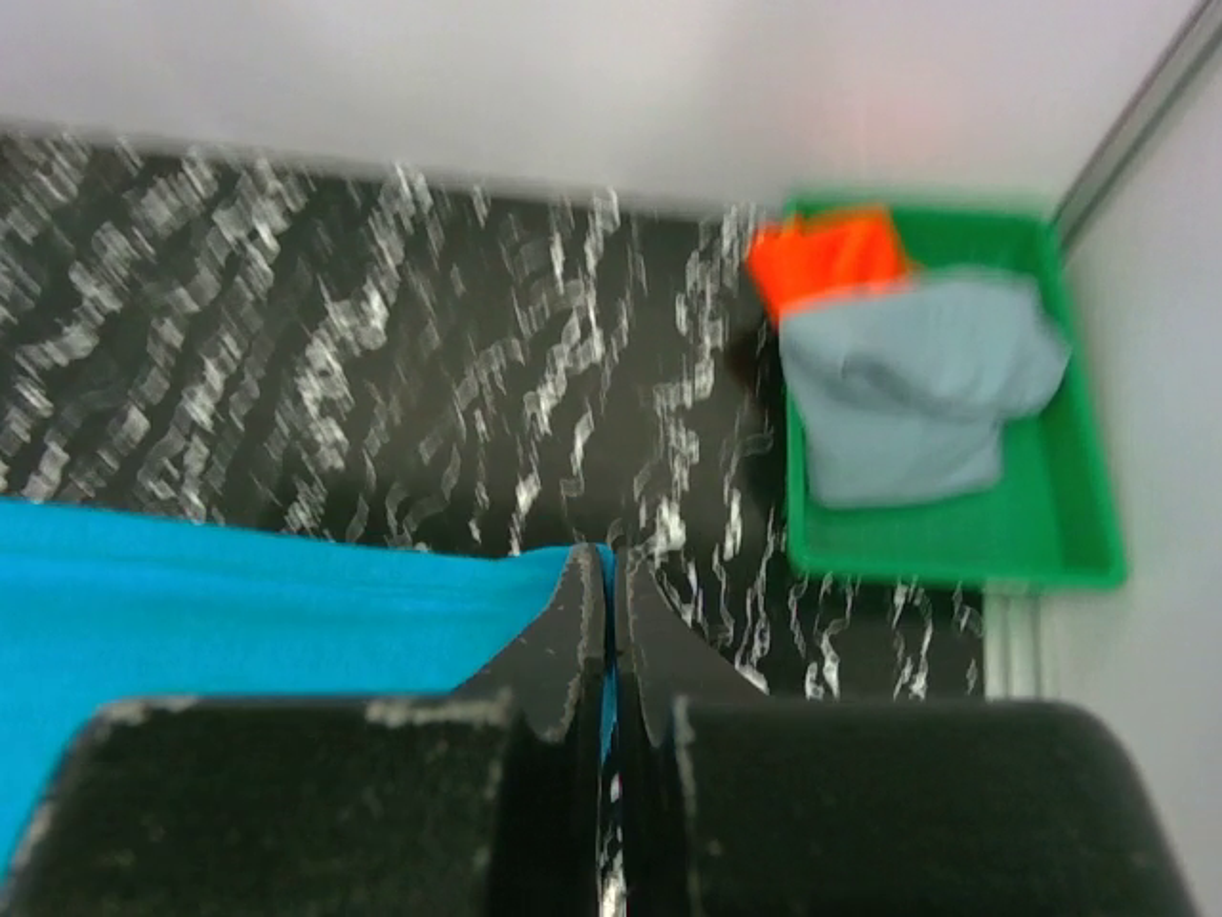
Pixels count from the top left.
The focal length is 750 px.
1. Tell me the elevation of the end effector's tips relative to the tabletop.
I'd estimate 44.3 centimeters.
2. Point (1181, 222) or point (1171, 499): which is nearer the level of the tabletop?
It's point (1171, 499).
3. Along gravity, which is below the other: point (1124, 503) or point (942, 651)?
Point (942, 651) is lower.
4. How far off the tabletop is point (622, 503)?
Its height is 0.0 centimeters.
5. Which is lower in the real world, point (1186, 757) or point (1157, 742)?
Point (1157, 742) is lower.
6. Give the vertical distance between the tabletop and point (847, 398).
It's 8.2 centimeters up.
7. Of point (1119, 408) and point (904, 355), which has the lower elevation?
It's point (1119, 408).
